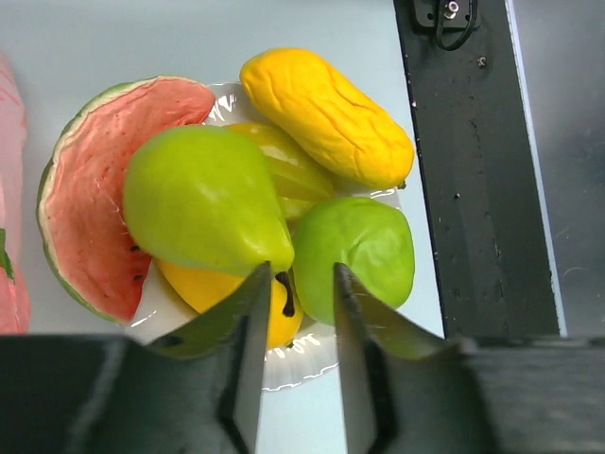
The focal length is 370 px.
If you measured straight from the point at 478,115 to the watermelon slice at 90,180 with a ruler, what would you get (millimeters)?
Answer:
Roughly 314 mm.
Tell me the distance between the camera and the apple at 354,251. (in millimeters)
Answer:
About 185 mm.
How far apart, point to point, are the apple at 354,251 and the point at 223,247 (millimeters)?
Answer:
It comes to 71 mm.
